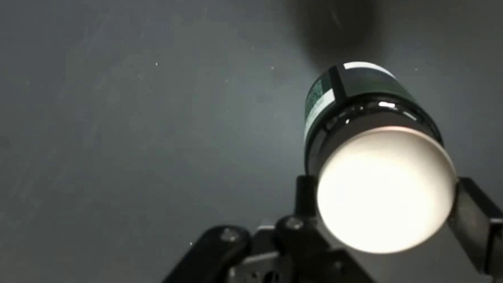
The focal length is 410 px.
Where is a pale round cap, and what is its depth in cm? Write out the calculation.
Position in the image: (388, 176)
Endpoints: (319, 180), (453, 199)
Size in pixels = sqrt((453 - 319)**2 + (199 - 180)**2) = 135 px
Real size ~ 5.2 cm
Depth = focal length * real size / size in pixels = 410 * 5.2 / 135 = 15.8 cm
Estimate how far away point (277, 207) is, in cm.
39.6
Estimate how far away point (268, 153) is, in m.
0.369
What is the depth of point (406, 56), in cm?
33.2
